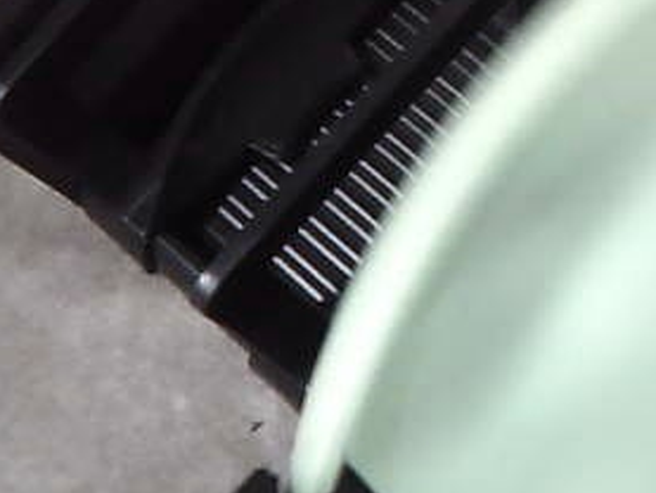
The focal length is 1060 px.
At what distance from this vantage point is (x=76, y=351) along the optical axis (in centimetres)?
27.9

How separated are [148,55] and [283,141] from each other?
0.043 m

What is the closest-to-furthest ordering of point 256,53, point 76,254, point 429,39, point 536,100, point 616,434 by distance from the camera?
point 536,100 < point 616,434 < point 429,39 < point 256,53 < point 76,254

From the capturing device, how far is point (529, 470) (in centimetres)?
14.9

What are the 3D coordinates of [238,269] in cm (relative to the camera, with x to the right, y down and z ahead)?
(-1.9, 0.5, 21.9)

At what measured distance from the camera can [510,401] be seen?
145 mm

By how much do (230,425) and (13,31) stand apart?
0.368 ft

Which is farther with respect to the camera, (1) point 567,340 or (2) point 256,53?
(2) point 256,53

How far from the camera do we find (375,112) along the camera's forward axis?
22.0cm

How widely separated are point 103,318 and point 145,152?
0.161ft

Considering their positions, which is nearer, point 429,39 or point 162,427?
point 429,39

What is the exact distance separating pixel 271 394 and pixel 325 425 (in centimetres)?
15.7

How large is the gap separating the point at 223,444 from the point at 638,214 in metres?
0.151

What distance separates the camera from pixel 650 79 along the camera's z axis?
138mm

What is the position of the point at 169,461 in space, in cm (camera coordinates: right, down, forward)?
(-4.0, 5.5, 27.1)

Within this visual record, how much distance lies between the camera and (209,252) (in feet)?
0.861

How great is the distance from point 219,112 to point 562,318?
0.446ft

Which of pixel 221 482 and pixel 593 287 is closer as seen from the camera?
pixel 593 287

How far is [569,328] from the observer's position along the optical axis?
14.6 cm

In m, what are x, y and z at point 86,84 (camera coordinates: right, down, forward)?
(-0.052, -0.035, 0.229)

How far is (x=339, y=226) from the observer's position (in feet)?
0.758

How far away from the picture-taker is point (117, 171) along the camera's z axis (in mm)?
254

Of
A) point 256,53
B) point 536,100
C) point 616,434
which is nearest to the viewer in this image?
point 536,100
